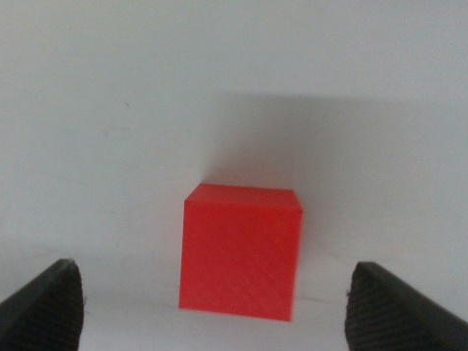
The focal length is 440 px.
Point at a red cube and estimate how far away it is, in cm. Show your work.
Pixel: (241, 219)
Edge pixels: (183, 247), (296, 256)
Size in pixels = sqrt((296 - 183)^2 + (256 - 247)^2) = 113 px
Physical size ≈ 4.6 cm
Distance = focal length * physical size / size in pixels = 440 * 4.6 / 113 = 17.9 cm
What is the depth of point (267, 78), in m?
0.23
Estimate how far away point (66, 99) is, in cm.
24.3
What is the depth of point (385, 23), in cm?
21.9
